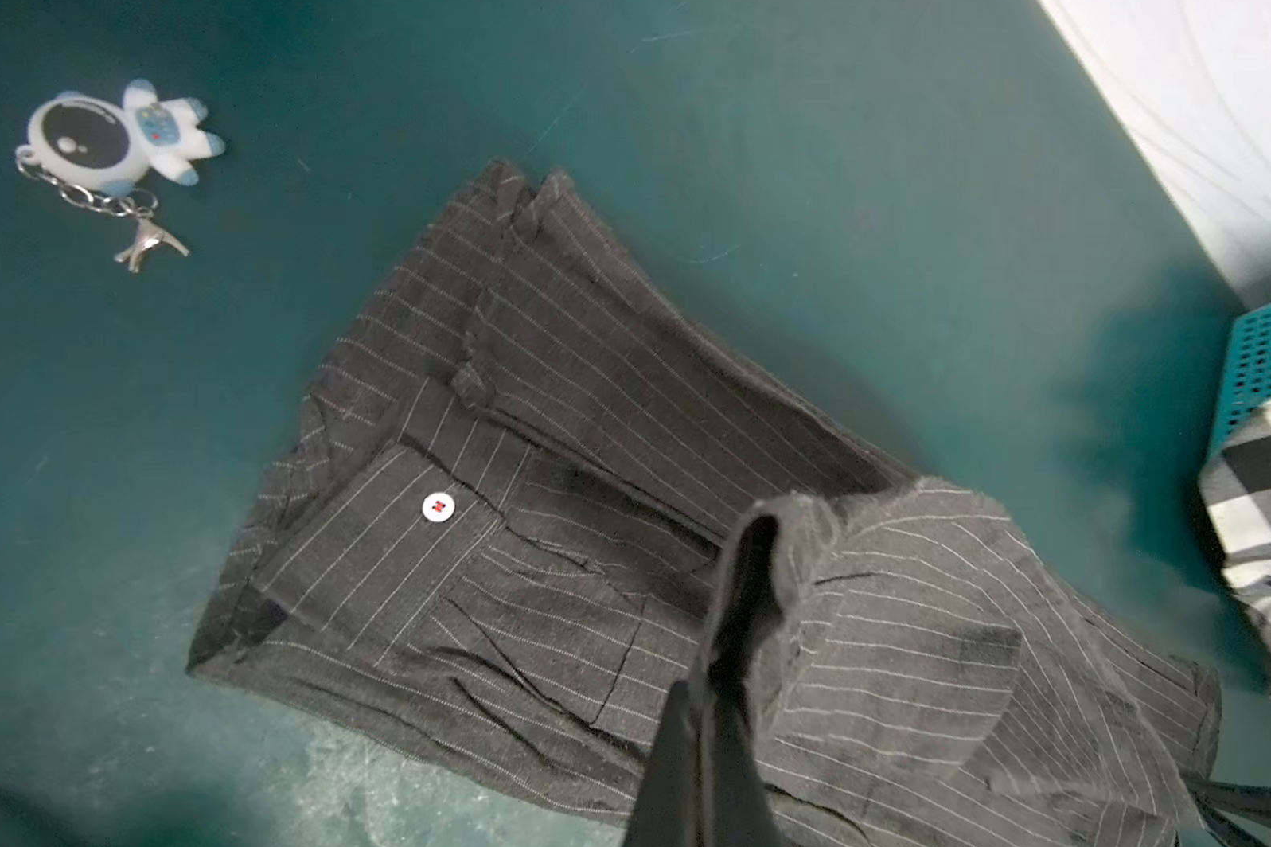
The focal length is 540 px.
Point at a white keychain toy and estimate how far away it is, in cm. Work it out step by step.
Pixel: (95, 145)
Endpoints: (86, 208), (189, 98)
Size in the image = √((189 - 86)² + (208 - 98)²) = 151 px
Physical size ≈ 4.9 cm
Depth = focal length × physical size / size in the image = 540 × 4.9 / 151 = 17.5 cm
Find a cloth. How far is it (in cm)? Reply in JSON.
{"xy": [466, 633], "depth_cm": 21.8}
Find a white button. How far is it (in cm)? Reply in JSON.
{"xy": [440, 503], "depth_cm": 21.5}
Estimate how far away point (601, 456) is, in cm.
24.6
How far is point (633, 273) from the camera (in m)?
0.252
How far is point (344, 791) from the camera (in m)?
0.201
